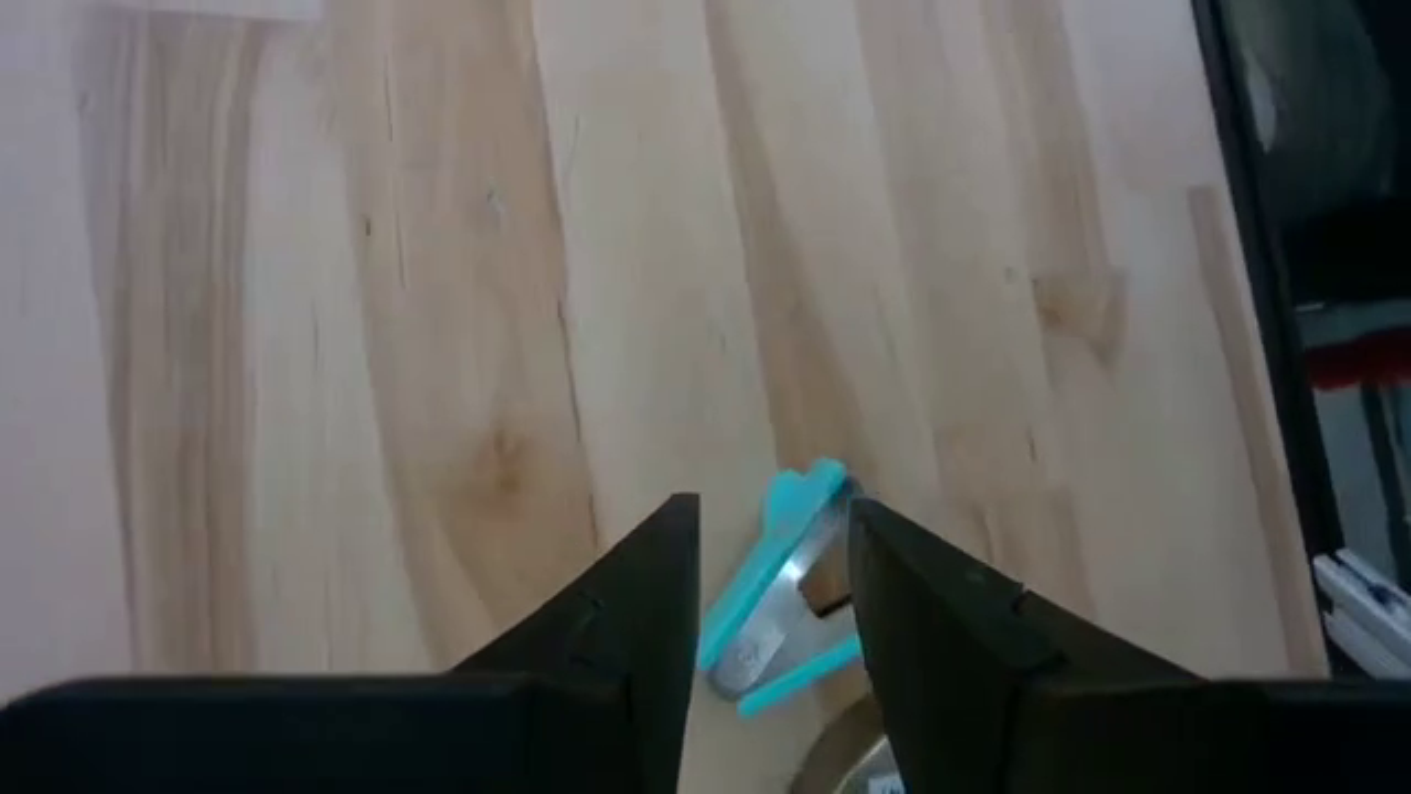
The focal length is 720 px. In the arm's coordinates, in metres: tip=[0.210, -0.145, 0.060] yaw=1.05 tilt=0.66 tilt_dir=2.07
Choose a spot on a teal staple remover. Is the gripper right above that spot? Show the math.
Teal staple remover: pixel (777, 601)
Going straight down, the gripper lands at: (663, 534)
Gap right in the image ≈ 0.023 m
Gap up in the image ≈ -0.014 m
Image right, in the arm's axes = (cos(yaw), sin(yaw)) = (cos(1.05), sin(1.05)) = (0.498, 0.867)
Image up, in the arm's axes = (-sin(yaw), cos(yaw)) = (-0.867, 0.498)
Move = gap right × image right + gap up × image up = 0.023 × (0.498, 0.867) + (-0.014) × (-0.867, 0.498) = (0.024, 0.013) m
Goal = tip + move = (0.210, -0.145) + (0.024, 0.013) = (0.234, -0.132) m
Length of the move = √(0.024² + 0.013²) = 0.027 m
Lined up (within 0.02 m)? 0.027 ≥ 0.02, so no
